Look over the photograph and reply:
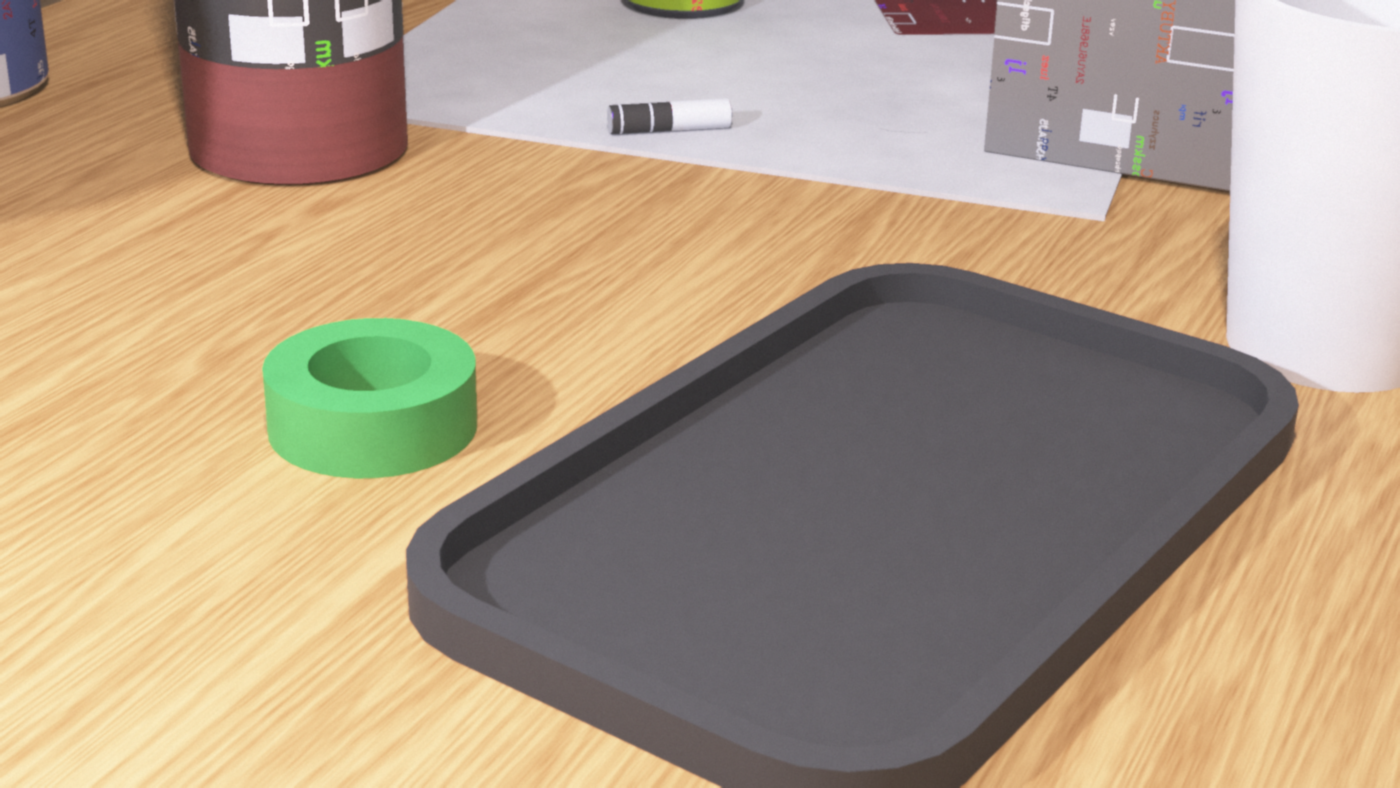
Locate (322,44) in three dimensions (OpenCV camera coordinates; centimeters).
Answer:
(-12.3, -11.4, 67.3)

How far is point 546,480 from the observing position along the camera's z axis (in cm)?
50.4

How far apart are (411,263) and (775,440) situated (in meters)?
0.16

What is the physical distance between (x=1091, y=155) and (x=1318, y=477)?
21.3 centimetres

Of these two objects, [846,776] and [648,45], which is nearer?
[846,776]

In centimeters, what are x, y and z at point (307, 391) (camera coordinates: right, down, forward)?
(-9.9, -0.1, 52.2)

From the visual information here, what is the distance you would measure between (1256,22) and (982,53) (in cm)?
29.2

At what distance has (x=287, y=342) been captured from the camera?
1.794 feet

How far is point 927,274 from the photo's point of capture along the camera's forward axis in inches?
24.11

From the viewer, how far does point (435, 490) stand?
51.8 cm

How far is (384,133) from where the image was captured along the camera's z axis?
0.70 meters

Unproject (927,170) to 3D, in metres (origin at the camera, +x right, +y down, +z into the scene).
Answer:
(0.079, -0.078, 0.717)

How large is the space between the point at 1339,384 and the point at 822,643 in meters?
0.20

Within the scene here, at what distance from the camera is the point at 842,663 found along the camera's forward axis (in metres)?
0.45

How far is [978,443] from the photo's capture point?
54.0 centimetres

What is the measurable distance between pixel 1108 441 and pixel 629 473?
127 mm

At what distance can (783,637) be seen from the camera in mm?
458

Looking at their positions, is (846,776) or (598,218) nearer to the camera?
(846,776)

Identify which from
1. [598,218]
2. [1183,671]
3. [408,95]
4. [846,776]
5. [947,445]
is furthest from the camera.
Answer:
[408,95]

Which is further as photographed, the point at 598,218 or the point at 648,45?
the point at 648,45

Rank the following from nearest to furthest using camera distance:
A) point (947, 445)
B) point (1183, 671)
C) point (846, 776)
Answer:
1. point (846, 776)
2. point (1183, 671)
3. point (947, 445)

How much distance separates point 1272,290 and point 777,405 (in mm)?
143

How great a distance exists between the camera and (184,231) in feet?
2.16
